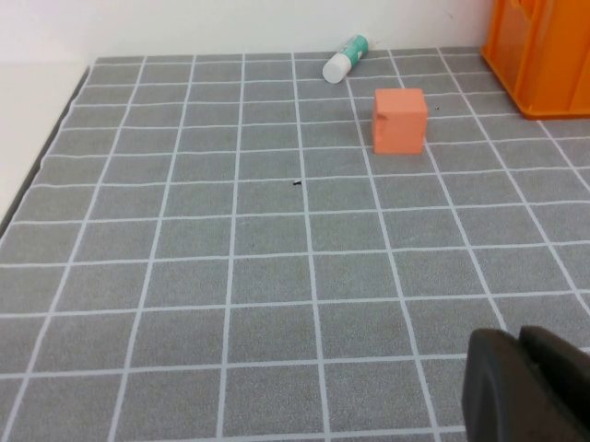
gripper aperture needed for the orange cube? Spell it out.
Four centimetres.
